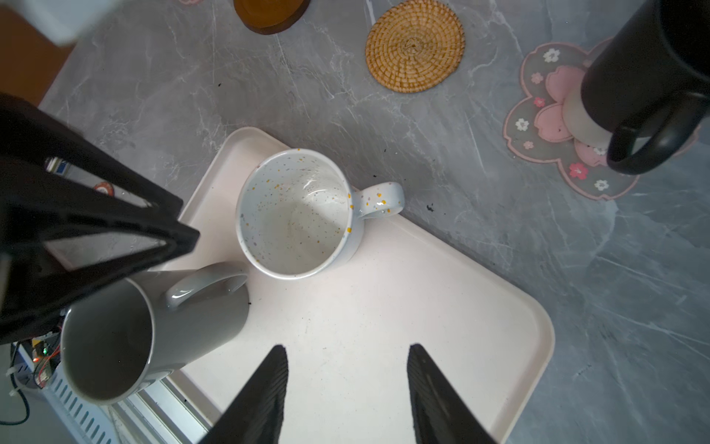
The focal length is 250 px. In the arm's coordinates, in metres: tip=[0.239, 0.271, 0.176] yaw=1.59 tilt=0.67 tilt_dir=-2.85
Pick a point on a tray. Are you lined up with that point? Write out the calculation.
Tray: pixel (410, 292)
Where the gripper would land, going straight down: (378, 297)
Gap right in the picture ~ 0.032 m
Gap up in the picture ~ 0.005 m
Picture right, in the arm's axes = (cos(yaw), sin(yaw)) = (cos(1.59), sin(1.59)) = (-0.019, 1.000)
Picture up, in the arm's axes = (-sin(yaw), cos(yaw)) = (-1.000, -0.019)
Move = gap right * picture right + gap up * picture up = 0.032 * (-0.019, 1.000) + 0.005 * (-1.000, -0.019) = (-0.006, 0.032) m
Goal = tip + move = (0.239, 0.271) + (-0.006, 0.032) = (0.233, 0.303) m
Length of the move = sqrt((-0.006)**2 + 0.032**2) = 0.033 m
Lined up (within 0.02 m)? 0.033 >= 0.02, so no
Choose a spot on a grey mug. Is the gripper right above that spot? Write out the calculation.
Grey mug: pixel (159, 318)
Where the gripper would land, going straight down: (378, 297)
Gap right in the picture ~ -0.141 m
Gap up in the picture ~ -0.002 m
Picture right, in the arm's axes = (cos(yaw), sin(yaw)) = (cos(1.59), sin(1.59)) = (-0.019, 1.000)
Picture up, in the arm's axes = (-sin(yaw), cos(yaw)) = (-1.000, -0.019)
Move = gap right * picture right + gap up * picture up = -0.141 * (-0.019, 1.000) + (-0.002) * (-1.000, -0.019) = (0.005, -0.141) m
Goal = tip + move = (0.239, 0.271) + (0.005, -0.141) = (0.244, 0.130) m
Length of the move = sqrt(0.005**2 + (-0.141)**2) = 0.141 m
Lined up (within 0.02 m)? 0.141 >= 0.02, so no
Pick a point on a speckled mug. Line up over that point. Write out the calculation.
Speckled mug: pixel (301, 211)
Where the gripper would land, going straight down: (378, 297)
Gap right in the picture ~ -0.078 m
Gap up in the picture ~ 0.083 m
Picture right, in the arm's axes = (cos(yaw), sin(yaw)) = (cos(1.59), sin(1.59)) = (-0.019, 1.000)
Picture up, in the arm's axes = (-sin(yaw), cos(yaw)) = (-1.000, -0.019)
Move = gap right * picture right + gap up * picture up = -0.078 * (-0.019, 1.000) + 0.083 * (-1.000, -0.019) = (-0.082, -0.080) m
Goal = tip + move = (0.239, 0.271) + (-0.082, -0.080) = (0.157, 0.191) m
Length of the move = sqrt((-0.082)**2 + (-0.080)**2) = 0.115 m
Lined up before the move (within 0.02 m)? 0.115 >= 0.02, so no
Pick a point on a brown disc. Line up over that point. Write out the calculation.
Brown disc: pixel (415, 39)
Where the gripper would land, going straight down: (378, 297)
Gap right in the picture ~ 0.050 m
Gap up in the picture ~ 0.262 m
Picture right, in the arm's axes = (cos(yaw), sin(yaw)) = (cos(1.59), sin(1.59)) = (-0.019, 1.000)
Picture up, in the arm's axes = (-sin(yaw), cos(yaw)) = (-1.000, -0.019)
Move = gap right * picture right + gap up * picture up = 0.050 * (-0.019, 1.000) + 0.262 * (-1.000, -0.019) = (-0.263, 0.045) m
Goal = tip + move = (0.239, 0.271) + (-0.263, 0.045) = (-0.024, 0.316) m
Length of the move = sqrt((-0.263)**2 + 0.045**2) = 0.267 m
Lined up before the move (within 0.02 m)? 0.267 >= 0.02, so no
